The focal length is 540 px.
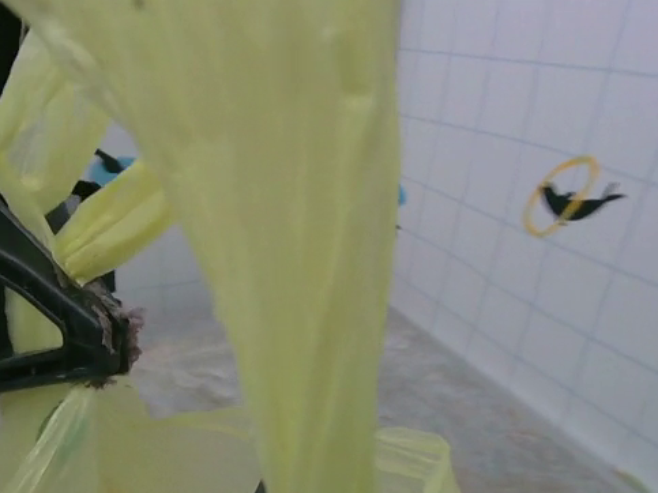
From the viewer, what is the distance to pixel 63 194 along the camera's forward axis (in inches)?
5.35

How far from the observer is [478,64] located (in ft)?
2.207

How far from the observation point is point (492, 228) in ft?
2.236

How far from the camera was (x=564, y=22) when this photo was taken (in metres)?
0.573

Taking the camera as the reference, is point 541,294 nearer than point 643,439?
No

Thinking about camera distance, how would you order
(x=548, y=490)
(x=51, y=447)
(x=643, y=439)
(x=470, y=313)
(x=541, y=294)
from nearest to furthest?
(x=51, y=447) < (x=548, y=490) < (x=643, y=439) < (x=541, y=294) < (x=470, y=313)

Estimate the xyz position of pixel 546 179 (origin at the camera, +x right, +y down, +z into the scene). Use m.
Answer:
(0.241, -0.074, 0.609)

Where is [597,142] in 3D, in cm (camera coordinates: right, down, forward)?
(27.0, -10.5, 55.7)

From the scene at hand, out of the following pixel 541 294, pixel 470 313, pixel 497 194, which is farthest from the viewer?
pixel 470 313

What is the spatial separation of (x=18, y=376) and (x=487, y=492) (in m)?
0.465

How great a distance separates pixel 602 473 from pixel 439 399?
0.176 m

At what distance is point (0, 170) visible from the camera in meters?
0.130

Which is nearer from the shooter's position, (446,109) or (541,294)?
(541,294)

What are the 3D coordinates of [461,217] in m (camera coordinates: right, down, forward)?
(0.175, -0.038, 0.725)

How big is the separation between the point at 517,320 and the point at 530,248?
3.65 inches

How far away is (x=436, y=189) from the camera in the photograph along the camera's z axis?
0.761 meters

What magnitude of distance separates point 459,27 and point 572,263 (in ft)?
1.071

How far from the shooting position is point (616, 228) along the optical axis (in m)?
0.549

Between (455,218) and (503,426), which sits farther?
(455,218)

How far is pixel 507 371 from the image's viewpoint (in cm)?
68.3

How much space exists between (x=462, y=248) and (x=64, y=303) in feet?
2.127

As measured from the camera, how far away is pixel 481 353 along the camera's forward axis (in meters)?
0.717

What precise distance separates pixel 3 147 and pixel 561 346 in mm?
610
